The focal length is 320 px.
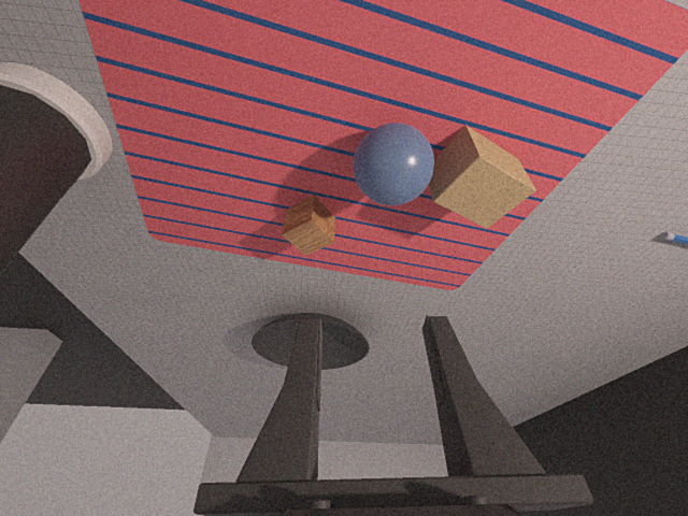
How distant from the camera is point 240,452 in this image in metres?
1.223

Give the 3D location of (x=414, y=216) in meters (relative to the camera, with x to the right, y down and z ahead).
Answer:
(0.075, -0.044, 0.340)

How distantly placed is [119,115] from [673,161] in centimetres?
47.6

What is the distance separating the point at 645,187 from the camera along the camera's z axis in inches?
12.11

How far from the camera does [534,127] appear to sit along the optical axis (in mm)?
262

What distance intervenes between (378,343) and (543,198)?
0.364m

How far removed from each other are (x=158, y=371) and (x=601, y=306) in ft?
2.759

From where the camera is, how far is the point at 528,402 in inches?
33.18

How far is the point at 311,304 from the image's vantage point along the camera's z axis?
48.1 centimetres

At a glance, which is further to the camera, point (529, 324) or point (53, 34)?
point (529, 324)

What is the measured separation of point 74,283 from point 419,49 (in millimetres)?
515

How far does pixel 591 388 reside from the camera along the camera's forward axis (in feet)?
2.465

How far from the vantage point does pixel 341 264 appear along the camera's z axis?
0.405 meters

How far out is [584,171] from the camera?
295 mm

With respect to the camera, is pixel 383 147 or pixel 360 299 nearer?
pixel 383 147

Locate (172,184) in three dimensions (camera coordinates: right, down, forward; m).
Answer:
(-0.167, -0.072, 0.312)

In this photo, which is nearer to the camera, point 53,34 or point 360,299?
point 53,34
